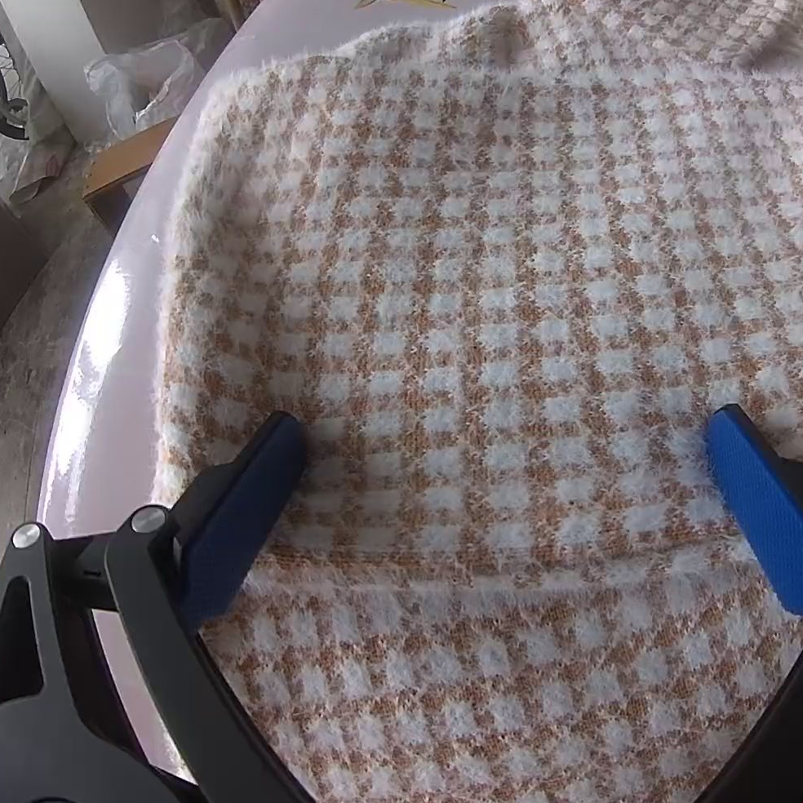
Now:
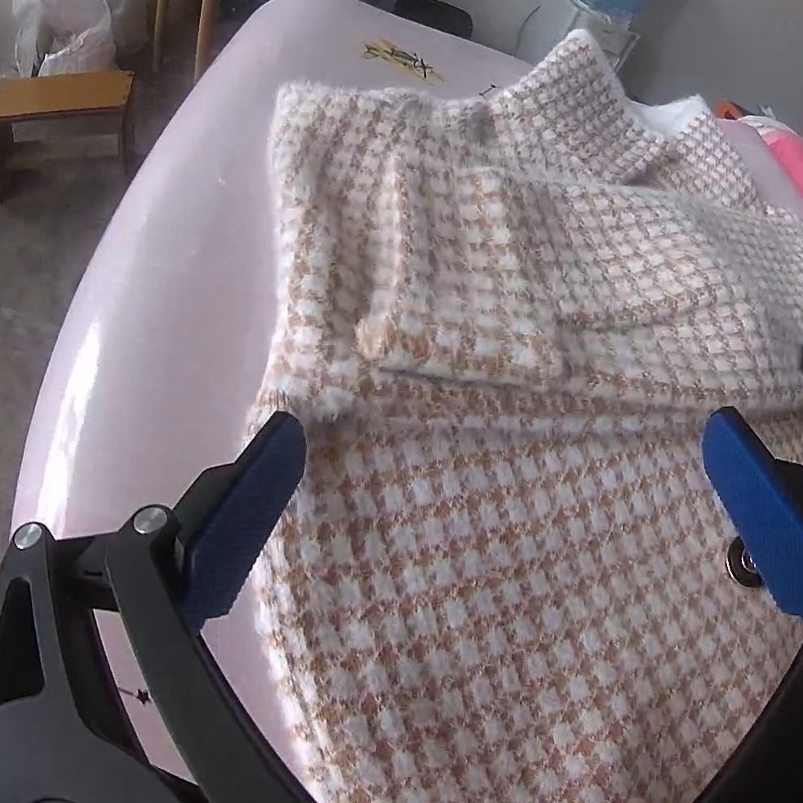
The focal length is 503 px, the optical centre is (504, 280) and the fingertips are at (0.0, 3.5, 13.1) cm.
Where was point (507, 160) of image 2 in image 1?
[538, 75]
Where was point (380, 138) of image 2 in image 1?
[312, 110]
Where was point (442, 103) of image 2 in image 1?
[443, 26]
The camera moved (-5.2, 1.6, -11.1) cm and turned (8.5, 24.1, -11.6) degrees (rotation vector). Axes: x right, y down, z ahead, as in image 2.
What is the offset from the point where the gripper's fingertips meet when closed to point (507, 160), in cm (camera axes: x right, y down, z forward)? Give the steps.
In image 1: (538, 75)
Lens distortion: small
With the camera's turn undone = (538, 75) rotated by (-8.5, -24.1, 11.6) degrees = (358, 140)
Disparity in x = 358 - 507 = -149 px
Pixels from centre = 358 - 504 = -146 px
Depth = (focal length · move right - pixels from centre · move ahead) / disparity = (503 · (-5.2) - (-146) · (-11.1)) / (-149) = (-2615.6 - 1620.6) / (-149) = -4236.2 / (-149) = 28.4 cm
Right of the camera ≈ 0.1 cm
Down from the camera ≈ -7.0 cm
From the fingertips = (right, down, depth) - fingertips = (0.1, -7.0, 28.4) - (0.0, 3.5, 13.1) = (0.1, -10.5, 15.3) cm
Would the fingertips close on that exact spot? no
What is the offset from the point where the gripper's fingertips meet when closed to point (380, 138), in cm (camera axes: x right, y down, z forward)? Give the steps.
In image 1: (312, 110)
Lens distortion: noticeable, but triangulation still works here
With the camera's turn undone = (312, 110) rotated by (-8.5, -24.1, 11.6) degrees = (70, 87)
Disparity in x = 70 - 380 = -310 px
Pixels from centre = 70 - 504 = -434 px
Depth = (focal length · move right - pixels from centre · move ahead) / disparity = (503 · (-5.2) - (-434) · (-11.1)) / (-310) = (-2615.6 - 4817.4) / (-310) = -7433 / (-310) = 24.0 cm
Right of the camera ≈ -6.2 cm
Down from the camera ≈ -7.2 cm
From the fingertips = (right, down, depth) - fingertips = (-6.2, -7.2, 24.0) - (0.0, 3.5, 13.1) = (-6.2, -10.7, 10.9) cm
Would the fingertips close on that exact spot? no
